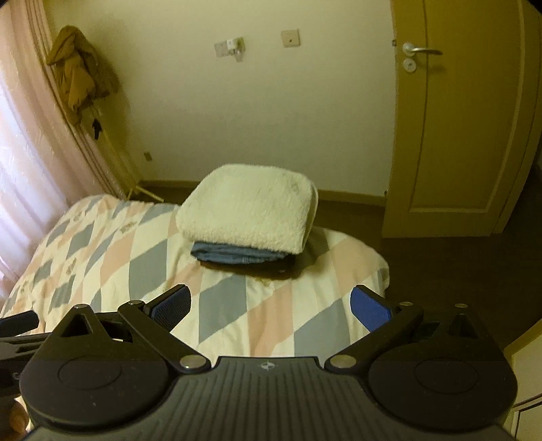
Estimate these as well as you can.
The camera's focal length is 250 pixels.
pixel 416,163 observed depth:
96.6 centimetres.
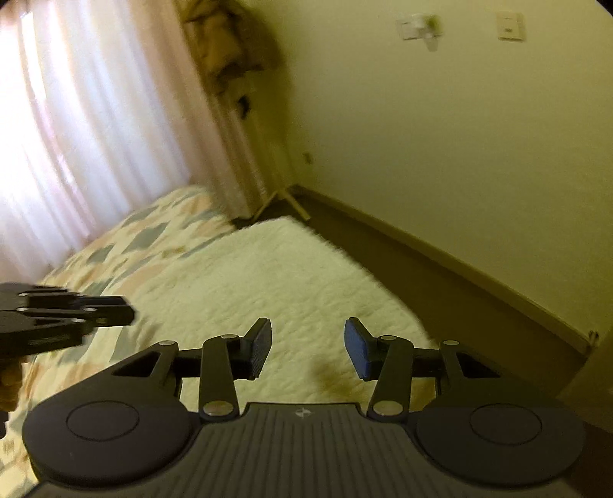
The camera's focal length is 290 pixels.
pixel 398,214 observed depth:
138.5 centimetres.
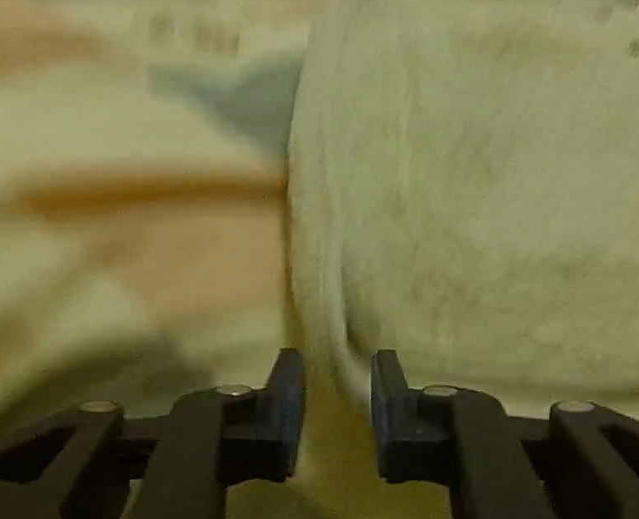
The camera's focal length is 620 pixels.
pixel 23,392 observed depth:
20.5 centimetres.
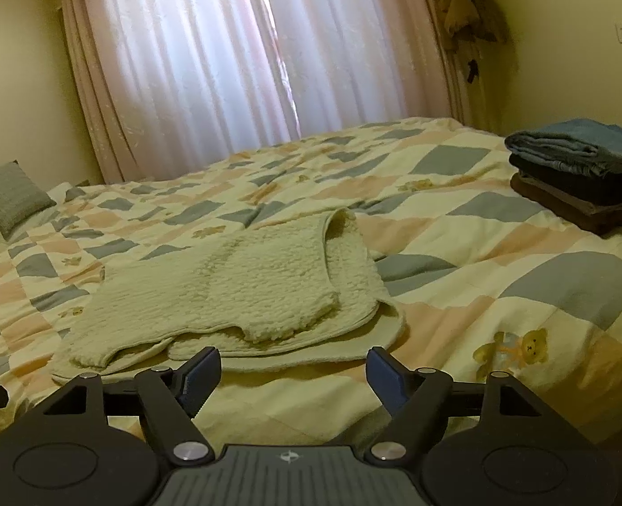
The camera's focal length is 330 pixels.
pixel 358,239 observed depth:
46.5 centimetres.
